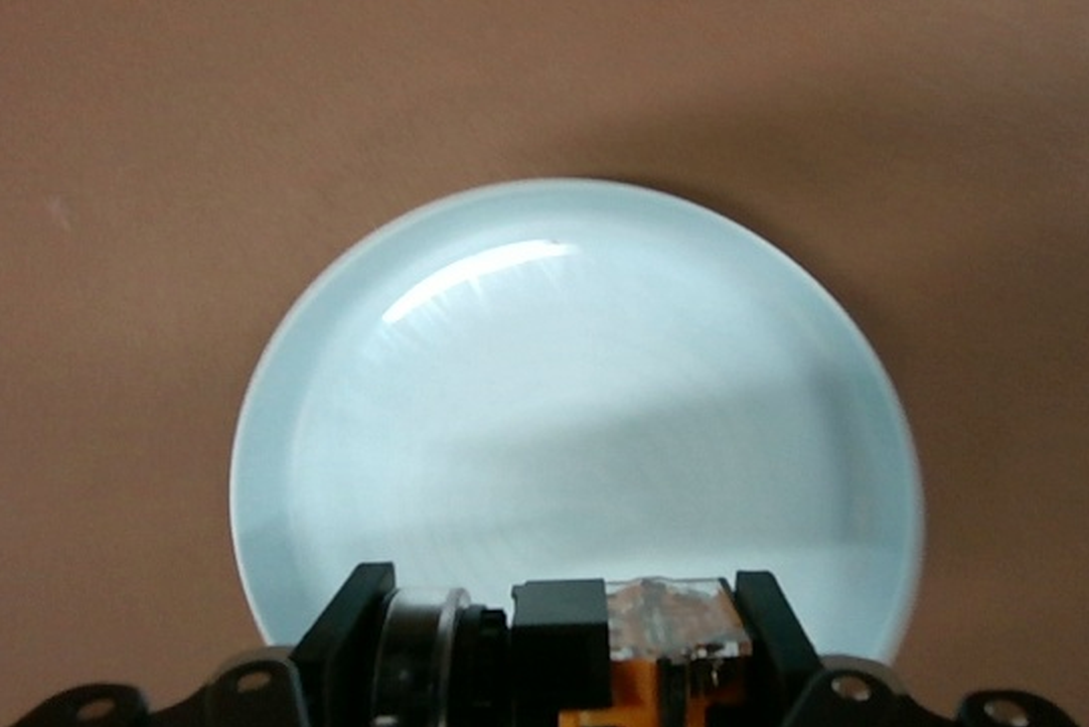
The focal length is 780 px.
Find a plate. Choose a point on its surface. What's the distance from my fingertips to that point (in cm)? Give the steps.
Where the fingertips would meet: pixel (565, 624), depth ≈ 16.4 cm
Plate: pixel (552, 379), depth ≈ 21.6 cm
Forward = object depth − fingertip depth = 21.6 − 16.4 = 5.2 cm
Right of the fingertips ≈ -0.7 cm
Down from the fingertips ≈ -4.8 cm
Straight-line distance = √(forward² + right² + down²) = √(5.2² + (-0.7)² + (-4.8)²) = 7.1 cm
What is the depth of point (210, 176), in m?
0.22
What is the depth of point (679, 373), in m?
0.21
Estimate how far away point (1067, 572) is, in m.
0.22
